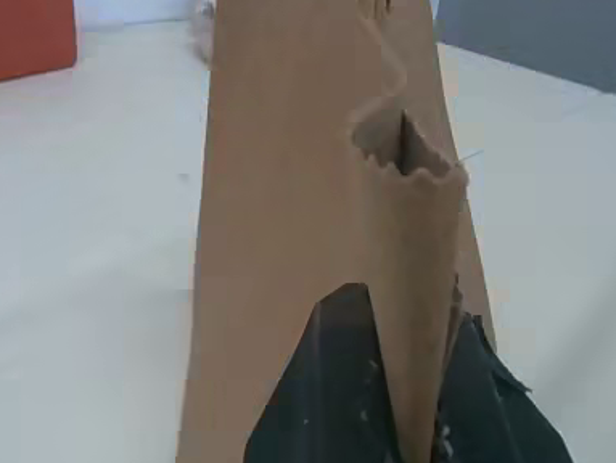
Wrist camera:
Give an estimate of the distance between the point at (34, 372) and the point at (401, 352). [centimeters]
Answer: Straight line: 21.5 cm.
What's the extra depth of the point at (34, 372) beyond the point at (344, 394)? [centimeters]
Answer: 17.9 cm farther.
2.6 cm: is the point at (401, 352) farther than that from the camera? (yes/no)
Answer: yes
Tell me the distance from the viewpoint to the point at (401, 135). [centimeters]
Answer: The point at (401, 135) sits about 7.1 cm away.
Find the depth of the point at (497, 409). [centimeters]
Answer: Roughly 6.2 cm from the viewpoint.
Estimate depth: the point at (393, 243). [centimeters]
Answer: The point at (393, 243) sits about 6.4 cm away.
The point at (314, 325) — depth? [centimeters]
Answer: The point at (314, 325) sits about 7.2 cm away.
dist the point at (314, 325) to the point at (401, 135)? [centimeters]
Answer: The distance is about 2.4 cm.
